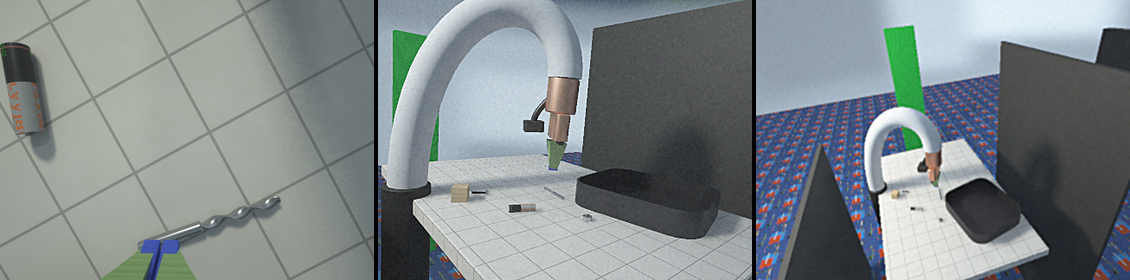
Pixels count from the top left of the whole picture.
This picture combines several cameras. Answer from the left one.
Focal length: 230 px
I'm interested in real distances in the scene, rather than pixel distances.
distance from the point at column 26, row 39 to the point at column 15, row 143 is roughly 6.3 cm
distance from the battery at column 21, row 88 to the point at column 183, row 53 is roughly 9.2 cm
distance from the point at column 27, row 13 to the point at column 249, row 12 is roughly 13.2 cm
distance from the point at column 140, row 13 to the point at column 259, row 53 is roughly 7.4 cm
